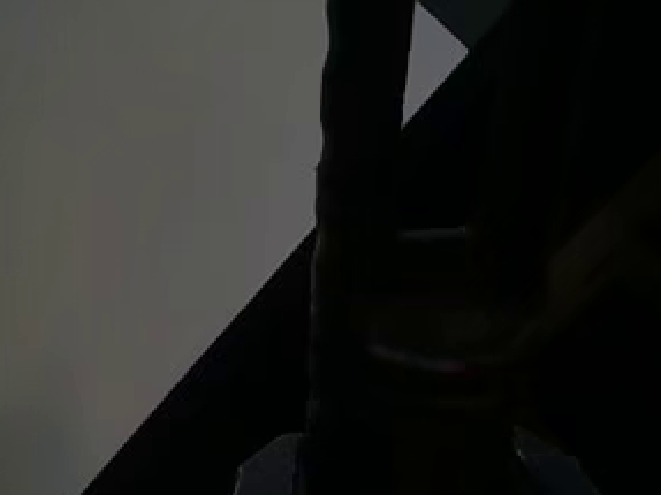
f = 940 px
From the surface at (503, 309) to the surface at (116, 450) it is 67.0 centimetres.
From the surface at (427, 307) to the surface at (330, 166) it is 1.4 centimetres.
The range from the camera to the surface at (275, 450) is 9.2 centimetres.
The depth of the surface at (116, 450) is 70.6 centimetres.
The depth of the surface at (503, 309) is 7.8 centimetres.
The surface at (330, 166) appears at a camera distance of 7.9 centimetres.
